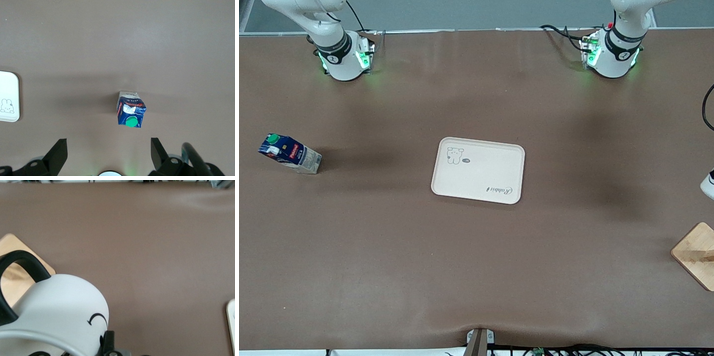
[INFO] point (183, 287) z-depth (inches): 21.8
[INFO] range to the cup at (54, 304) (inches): 4.8
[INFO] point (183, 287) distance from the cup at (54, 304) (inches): 19.5
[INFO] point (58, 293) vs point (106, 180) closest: point (58, 293)
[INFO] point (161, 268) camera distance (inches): 21.7
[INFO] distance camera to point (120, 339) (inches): 18.5
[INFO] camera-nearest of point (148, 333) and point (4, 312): point (4, 312)
